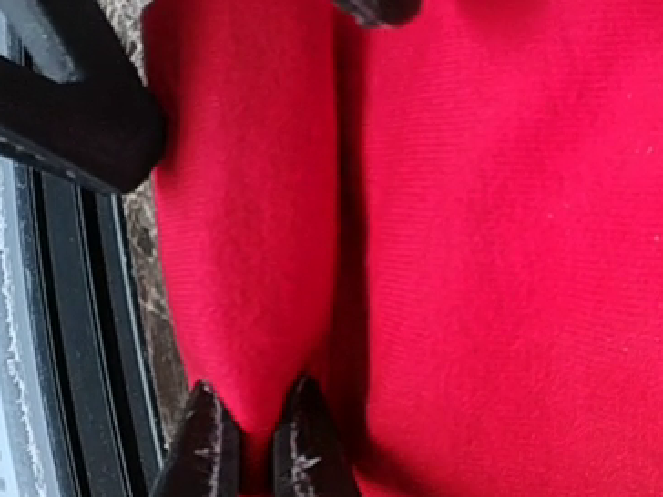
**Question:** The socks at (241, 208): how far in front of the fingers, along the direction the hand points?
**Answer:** Approximately 1.1 centimetres.

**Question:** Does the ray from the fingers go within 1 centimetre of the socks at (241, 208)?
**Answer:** No

